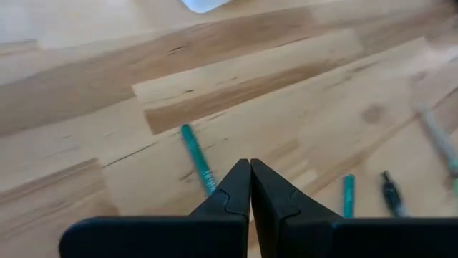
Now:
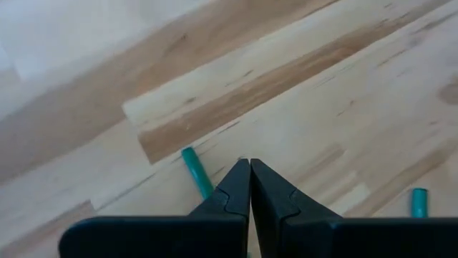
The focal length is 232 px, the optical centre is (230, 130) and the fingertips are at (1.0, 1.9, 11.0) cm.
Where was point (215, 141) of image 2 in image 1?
[207, 124]
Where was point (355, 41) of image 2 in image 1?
[308, 71]
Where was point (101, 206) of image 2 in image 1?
[107, 164]
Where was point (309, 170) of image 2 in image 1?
[276, 156]
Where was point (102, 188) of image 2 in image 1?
[109, 149]
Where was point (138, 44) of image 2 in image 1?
[148, 42]
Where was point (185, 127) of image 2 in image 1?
[183, 110]
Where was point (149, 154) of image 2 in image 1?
[152, 127]
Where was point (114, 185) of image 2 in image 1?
[120, 148]
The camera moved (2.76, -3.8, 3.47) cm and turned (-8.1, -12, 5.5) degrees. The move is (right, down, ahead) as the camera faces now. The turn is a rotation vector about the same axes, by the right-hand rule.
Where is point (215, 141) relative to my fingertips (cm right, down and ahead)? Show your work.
Match in image 1: (207, 124)
Lens distortion: small
Corrected for the turn = (207, 124) rotated by (8.1, 12, -5.5) degrees = (254, 91)
Parallax in y = 91 − 141 = -50 px
Pixels from centre = 91 − 130 = -39 px
Depth = (focal length × move down − pixels from centre × move ahead) ÷ parallax = (232 × (-3.8) − (-39) × 3.47) ÷ (-50) = (-881.6 − (-135.33)) ÷ (-50) = -746.27 ÷ (-50) = 14.9 cm
Right of the camera = (x − centre x) × depth ÷ focal length = (215 − 230) × 14.9 ÷ 232 = -1.0 cm
Down from the camera = (y − centre y) × depth ÷ focal length = (141 − 130) × 14.9 ÷ 232 = 0.7 cm
From the fingertips = (right, down, depth) − fingertips = (-1.0, 0.7, 14.9) − (1.0, 1.9, 11.0) = (-2.0, -1.2, 3.9) cm
Would the fingertips close on that exact spot? no
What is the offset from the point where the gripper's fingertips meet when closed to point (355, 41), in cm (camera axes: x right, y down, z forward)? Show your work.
Match in image 1: (308, 71)
Lens distortion: small
Corrected for the turn = (308, 71) rotated by (8.1, 12, -5.5) degrees = (364, 15)
Parallax in y = 15 − 41 = -26 px
Pixels from centre = 15 − 130 = -115 px
Depth = (focal length × move down − pixels from centre × move ahead) ÷ parallax = (232 × (-3.8) − (-115) × 3.47) ÷ (-26) = (-881.6 − (-399.05)) ÷ (-26) = -482.55 ÷ (-26) = 18.6 cm
Right of the camera = (x − centre x) × depth ÷ focal length = (355 − 230) × 18.6 ÷ 232 = 10.0 cm
Down from the camera = (y − centre y) × depth ÷ focal length = (41 − 130) × 18.6 ÷ 232 = -7.1 cm
From the fingertips = (right, down, depth) − fingertips = (10.0, -7.1, 18.6) − (1.0, 1.9, 11.0) = (9.0, -9.0, 7.6) cm
Would the fingertips close on that exact spot? no
